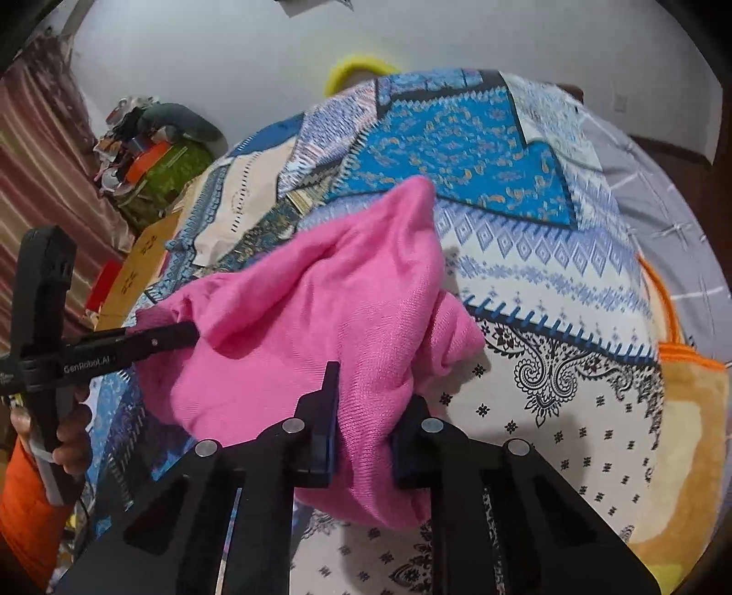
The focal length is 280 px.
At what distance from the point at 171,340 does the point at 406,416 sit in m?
0.173

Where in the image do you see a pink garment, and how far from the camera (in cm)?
(320,321), 14.2 cm

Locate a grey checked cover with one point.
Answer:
(659, 192)

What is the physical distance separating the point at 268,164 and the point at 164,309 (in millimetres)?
384

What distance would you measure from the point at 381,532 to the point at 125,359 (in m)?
0.176

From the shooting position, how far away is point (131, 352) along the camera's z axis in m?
0.132

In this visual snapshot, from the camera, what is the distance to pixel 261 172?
0.465 metres

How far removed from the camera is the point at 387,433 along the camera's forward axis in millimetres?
81

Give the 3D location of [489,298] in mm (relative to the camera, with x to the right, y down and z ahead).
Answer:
(81, -3, 161)

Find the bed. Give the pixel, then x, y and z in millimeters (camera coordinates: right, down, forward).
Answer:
[540,293], at (121, -7, 159)

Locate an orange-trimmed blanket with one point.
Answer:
[686,412]

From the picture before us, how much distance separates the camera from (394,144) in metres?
0.329

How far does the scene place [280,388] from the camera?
0.142 metres

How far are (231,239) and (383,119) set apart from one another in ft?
1.051

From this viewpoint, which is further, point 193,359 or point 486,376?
point 193,359

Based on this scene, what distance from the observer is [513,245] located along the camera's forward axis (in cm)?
19.5

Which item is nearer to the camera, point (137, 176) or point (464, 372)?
point (464, 372)

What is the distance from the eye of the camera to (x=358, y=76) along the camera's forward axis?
943 mm

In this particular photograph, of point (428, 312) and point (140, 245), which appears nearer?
point (428, 312)

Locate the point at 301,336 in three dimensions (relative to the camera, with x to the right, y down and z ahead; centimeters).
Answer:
(-3.0, 1.7, 14.6)

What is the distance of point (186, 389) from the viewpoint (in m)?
0.166
